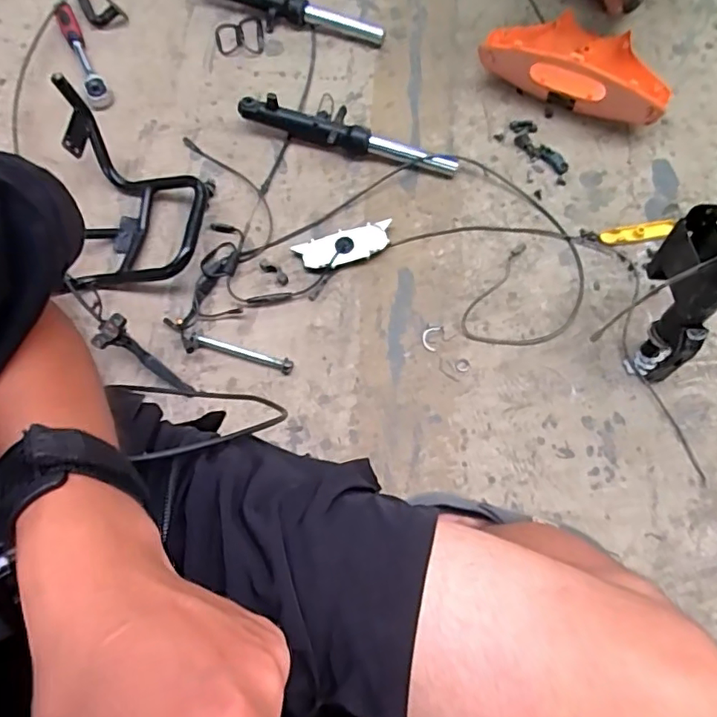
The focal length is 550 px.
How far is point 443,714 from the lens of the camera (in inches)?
10.66

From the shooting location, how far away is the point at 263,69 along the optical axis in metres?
0.92

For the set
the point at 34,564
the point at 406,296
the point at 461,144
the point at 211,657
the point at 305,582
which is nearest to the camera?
the point at 211,657

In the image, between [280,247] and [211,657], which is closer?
[211,657]

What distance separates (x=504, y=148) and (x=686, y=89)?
1.059ft

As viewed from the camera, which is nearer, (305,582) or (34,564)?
(34,564)

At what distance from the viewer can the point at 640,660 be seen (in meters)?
0.25

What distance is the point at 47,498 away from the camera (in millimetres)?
232

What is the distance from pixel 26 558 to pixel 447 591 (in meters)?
0.19

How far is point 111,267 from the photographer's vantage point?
2.715ft

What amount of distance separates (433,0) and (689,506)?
906 mm

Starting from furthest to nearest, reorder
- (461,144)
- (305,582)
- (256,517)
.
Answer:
(461,144)
(256,517)
(305,582)

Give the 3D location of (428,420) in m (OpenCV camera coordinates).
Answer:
(0.095, 0.084, 0.752)

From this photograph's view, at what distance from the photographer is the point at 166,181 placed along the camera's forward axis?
83.0cm

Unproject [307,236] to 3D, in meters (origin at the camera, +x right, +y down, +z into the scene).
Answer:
(-0.077, -0.184, 0.832)

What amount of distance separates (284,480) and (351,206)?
588 millimetres

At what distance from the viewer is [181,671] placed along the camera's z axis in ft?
0.61

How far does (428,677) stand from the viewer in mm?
272

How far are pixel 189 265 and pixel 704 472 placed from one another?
2.506 ft

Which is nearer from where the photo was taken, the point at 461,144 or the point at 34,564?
the point at 34,564

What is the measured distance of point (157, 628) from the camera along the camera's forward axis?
199 mm

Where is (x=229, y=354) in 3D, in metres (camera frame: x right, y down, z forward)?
(-0.180, -0.007, 0.783)

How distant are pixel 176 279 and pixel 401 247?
335 mm
